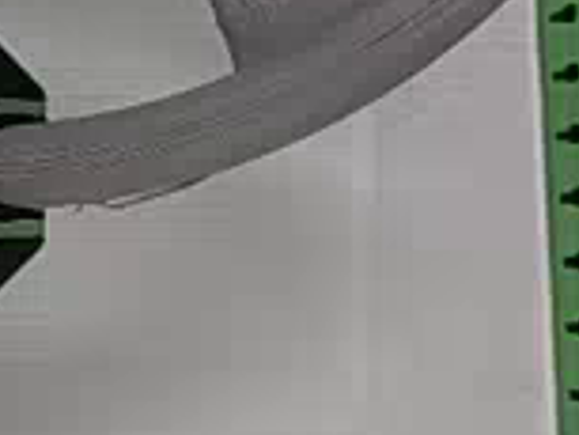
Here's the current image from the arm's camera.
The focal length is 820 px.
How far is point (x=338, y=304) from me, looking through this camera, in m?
0.480 m
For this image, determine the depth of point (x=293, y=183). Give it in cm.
46.8 cm
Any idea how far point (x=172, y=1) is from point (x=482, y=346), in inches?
12.3 in
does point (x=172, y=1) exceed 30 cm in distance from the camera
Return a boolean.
true
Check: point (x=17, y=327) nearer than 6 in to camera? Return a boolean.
false
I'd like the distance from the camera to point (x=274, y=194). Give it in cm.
45.8 cm
